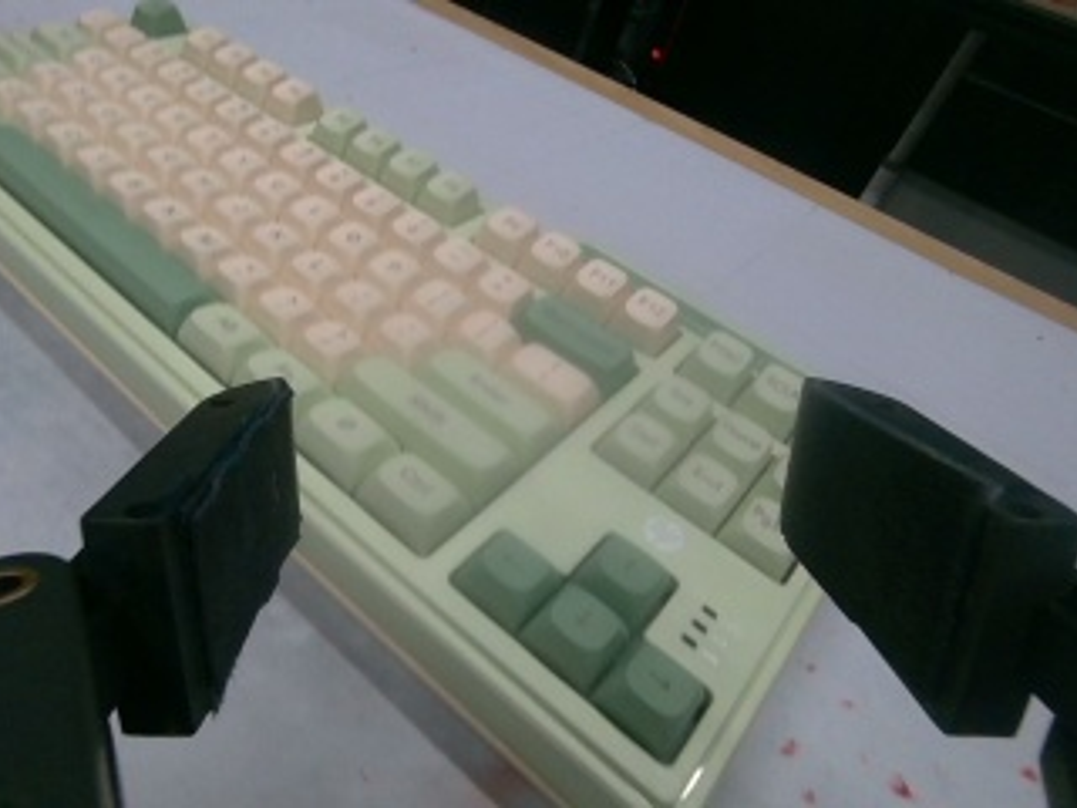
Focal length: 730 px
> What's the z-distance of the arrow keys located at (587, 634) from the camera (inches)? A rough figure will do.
Approximately 6in.
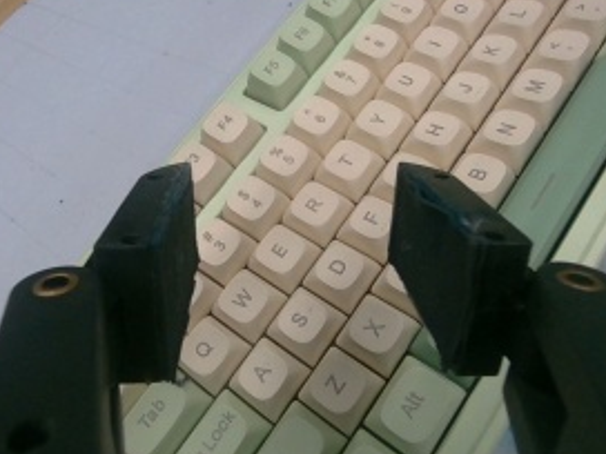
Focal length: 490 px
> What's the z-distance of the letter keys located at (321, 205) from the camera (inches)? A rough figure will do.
Approximately 6in.
